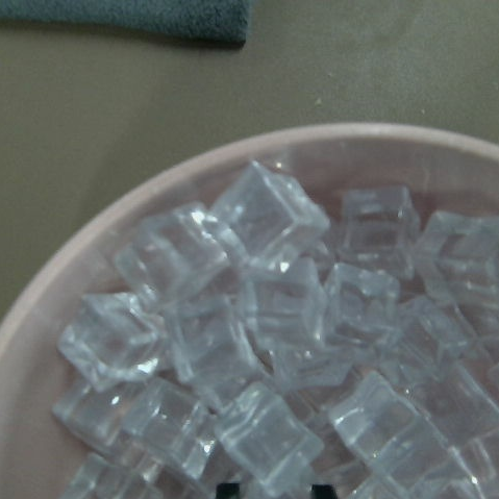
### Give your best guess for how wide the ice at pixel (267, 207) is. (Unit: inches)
1.2

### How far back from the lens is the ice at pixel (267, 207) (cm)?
13.8

